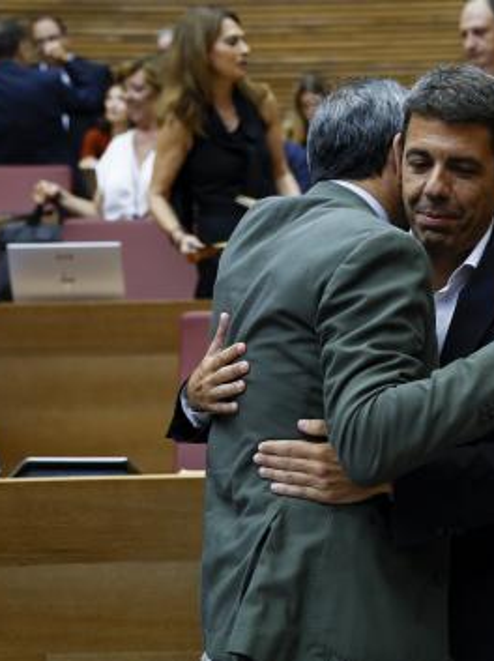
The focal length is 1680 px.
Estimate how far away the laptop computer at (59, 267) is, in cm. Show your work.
Opposite edges: (8, 272), (124, 269)
Actual span ~ 30.0 cm
Span in pixels = sqrt((124 - 8)**2 + (272 - 269)**2) = 116 px
Depth = focal length * actual span / span in pixels = 1680 * 30.0 / 116 = 434.5 cm
